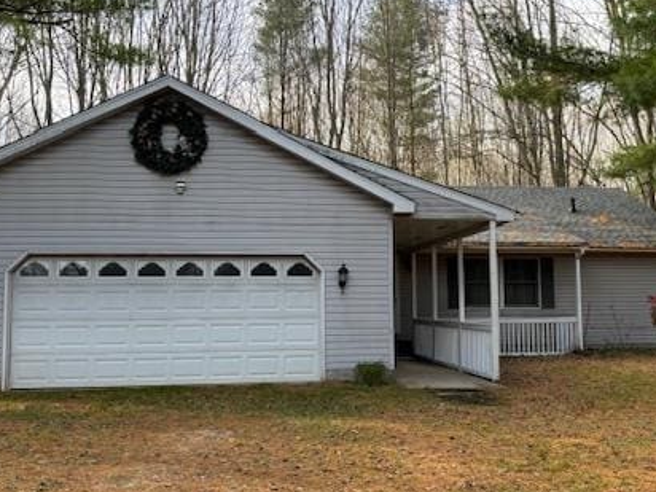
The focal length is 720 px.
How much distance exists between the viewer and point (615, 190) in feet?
70.9

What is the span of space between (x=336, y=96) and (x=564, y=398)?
59.4 ft

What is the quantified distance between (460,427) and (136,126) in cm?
696

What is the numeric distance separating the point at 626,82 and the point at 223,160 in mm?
6439

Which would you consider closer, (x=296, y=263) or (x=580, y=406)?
(x=580, y=406)

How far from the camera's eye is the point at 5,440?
306 inches

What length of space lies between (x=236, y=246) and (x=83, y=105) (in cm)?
1363

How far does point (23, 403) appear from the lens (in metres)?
10.2

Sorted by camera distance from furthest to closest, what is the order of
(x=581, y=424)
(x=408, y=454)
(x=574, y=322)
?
(x=574, y=322)
(x=581, y=424)
(x=408, y=454)

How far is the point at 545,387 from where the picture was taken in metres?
11.7

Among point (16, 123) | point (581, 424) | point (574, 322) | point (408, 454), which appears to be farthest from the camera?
point (16, 123)

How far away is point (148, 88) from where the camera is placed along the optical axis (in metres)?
11.5

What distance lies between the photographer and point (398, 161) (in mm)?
26805

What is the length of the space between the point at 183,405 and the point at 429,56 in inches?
767

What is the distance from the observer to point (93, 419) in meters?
9.01

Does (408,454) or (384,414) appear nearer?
(408,454)

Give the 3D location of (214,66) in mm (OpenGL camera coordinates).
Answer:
(-3835, 6076, -24359)

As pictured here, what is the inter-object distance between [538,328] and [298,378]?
25.6 feet

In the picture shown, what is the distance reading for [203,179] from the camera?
38.7 feet

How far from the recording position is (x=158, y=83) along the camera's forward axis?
11.5 m

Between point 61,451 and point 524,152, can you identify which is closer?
point 61,451

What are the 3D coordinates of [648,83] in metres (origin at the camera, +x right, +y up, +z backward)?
(4.59, 2.33, -10.17)

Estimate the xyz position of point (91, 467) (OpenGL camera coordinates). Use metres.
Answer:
(-2.13, -2.00, -6.53)
